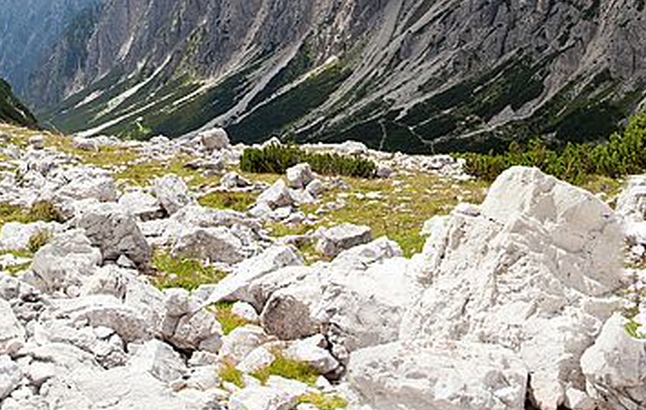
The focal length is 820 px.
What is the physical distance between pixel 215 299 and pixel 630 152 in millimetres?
31924

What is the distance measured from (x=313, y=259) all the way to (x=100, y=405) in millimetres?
11778

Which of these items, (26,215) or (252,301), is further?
(26,215)

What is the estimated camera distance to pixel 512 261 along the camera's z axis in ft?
44.2

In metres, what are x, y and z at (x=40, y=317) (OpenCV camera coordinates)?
(-4.82, 1.88, 14.54)

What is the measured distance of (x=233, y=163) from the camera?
1820 inches

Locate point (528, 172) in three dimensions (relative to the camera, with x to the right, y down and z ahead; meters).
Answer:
(3.95, -0.65, 15.62)

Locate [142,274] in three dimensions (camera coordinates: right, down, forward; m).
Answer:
(-4.27, 1.58, 19.99)

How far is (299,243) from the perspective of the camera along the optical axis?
24.9 meters

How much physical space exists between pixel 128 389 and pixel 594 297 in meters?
8.11

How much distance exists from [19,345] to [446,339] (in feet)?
20.6

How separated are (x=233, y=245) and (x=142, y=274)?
2.81 m

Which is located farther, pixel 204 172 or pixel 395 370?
pixel 204 172

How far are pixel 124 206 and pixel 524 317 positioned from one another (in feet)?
41.2

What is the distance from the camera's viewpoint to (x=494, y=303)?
43.0 ft

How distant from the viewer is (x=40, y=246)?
19304 mm

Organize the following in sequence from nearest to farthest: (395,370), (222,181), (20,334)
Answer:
(395,370) → (20,334) → (222,181)

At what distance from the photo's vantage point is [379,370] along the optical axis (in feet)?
34.1

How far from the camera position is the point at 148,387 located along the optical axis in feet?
37.8

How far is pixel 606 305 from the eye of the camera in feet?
48.3

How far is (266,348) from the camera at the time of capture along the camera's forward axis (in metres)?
13.9

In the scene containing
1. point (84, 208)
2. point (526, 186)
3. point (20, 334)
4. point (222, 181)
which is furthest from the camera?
point (222, 181)
